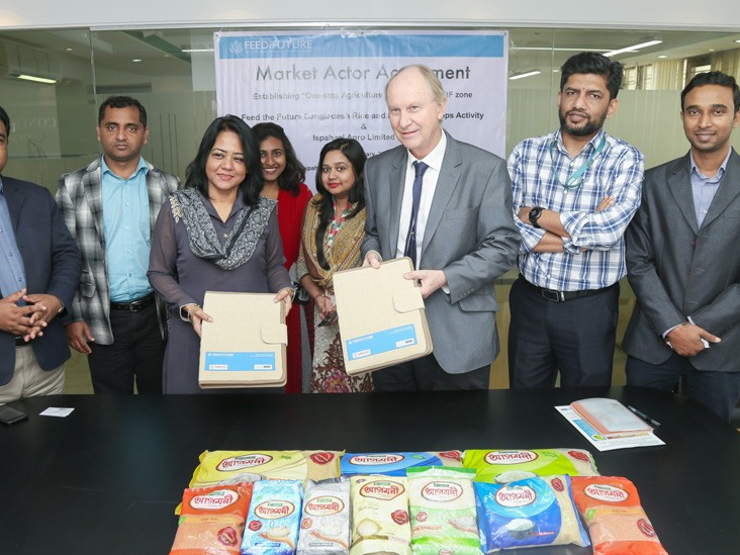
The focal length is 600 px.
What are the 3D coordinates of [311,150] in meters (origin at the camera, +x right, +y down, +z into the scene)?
(-0.39, -0.86, 4.03)

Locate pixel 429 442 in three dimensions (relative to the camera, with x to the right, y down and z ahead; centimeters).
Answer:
(16, 46, 168)

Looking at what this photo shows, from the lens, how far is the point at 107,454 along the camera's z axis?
1613 mm

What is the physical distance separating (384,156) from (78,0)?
2623mm

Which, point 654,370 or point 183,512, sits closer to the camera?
point 183,512

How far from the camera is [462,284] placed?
219 centimetres

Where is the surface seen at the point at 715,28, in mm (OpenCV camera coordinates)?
(2322, -1677, 4147)

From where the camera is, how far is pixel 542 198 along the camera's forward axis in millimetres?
2657

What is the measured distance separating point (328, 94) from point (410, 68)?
73.9 inches

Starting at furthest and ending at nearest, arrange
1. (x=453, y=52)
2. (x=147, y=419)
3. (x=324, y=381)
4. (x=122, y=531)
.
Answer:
(x=453, y=52) → (x=324, y=381) → (x=147, y=419) → (x=122, y=531)

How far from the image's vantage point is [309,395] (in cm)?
204

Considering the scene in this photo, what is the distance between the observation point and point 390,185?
243 centimetres

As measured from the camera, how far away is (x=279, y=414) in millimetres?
1876

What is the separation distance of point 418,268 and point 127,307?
4.67 feet

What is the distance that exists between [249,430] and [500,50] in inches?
128

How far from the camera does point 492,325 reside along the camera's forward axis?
2.36 meters

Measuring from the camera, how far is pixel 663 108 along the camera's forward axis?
4.35m

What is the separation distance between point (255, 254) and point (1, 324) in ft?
3.35

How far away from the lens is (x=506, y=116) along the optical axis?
418 cm

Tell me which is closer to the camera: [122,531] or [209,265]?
[122,531]

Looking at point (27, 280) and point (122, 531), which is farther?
point (27, 280)

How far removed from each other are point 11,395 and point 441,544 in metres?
2.08

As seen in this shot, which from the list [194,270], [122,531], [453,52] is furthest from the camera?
[453,52]
